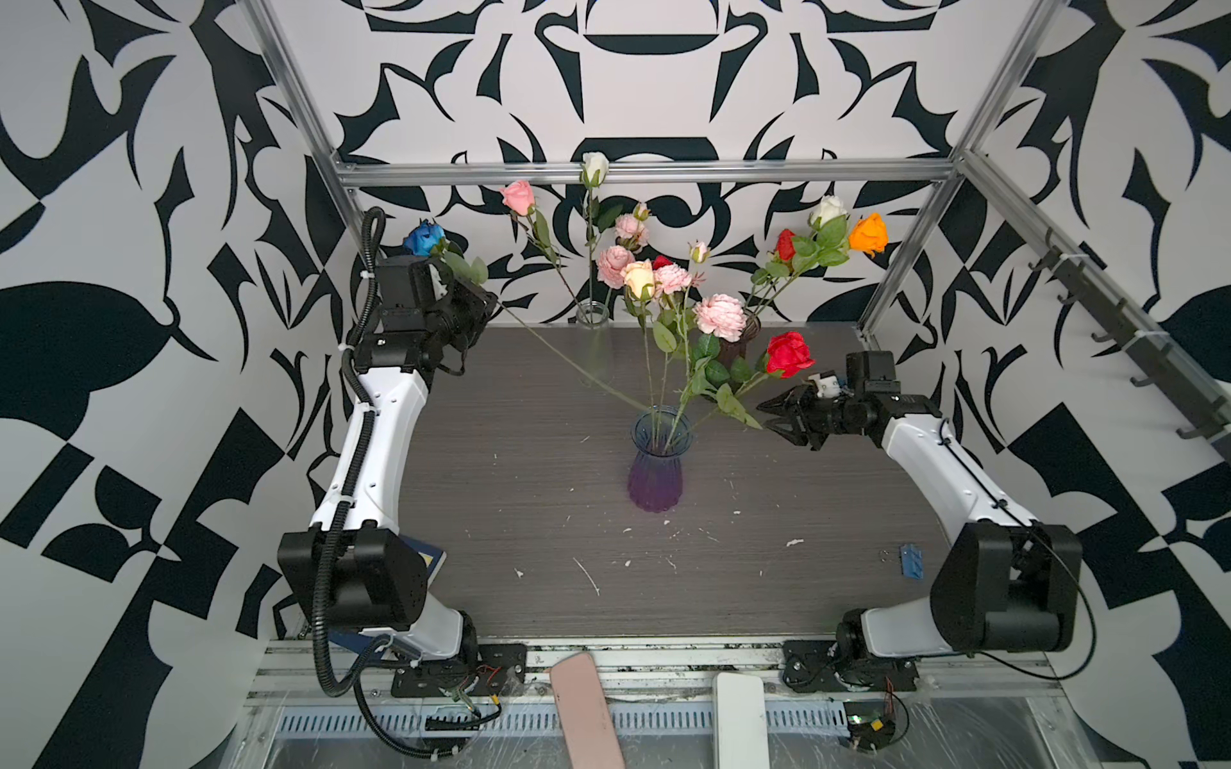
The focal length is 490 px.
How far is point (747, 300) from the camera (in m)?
1.23
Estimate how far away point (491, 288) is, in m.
1.20
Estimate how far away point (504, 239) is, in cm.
110.0
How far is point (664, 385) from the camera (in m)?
0.80
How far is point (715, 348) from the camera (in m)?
0.71
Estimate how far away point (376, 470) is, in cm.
46.0
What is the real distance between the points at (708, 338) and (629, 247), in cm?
30.7
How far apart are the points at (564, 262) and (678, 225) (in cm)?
27.4
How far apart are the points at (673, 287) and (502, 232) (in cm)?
53.2
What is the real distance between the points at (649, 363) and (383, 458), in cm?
41.5
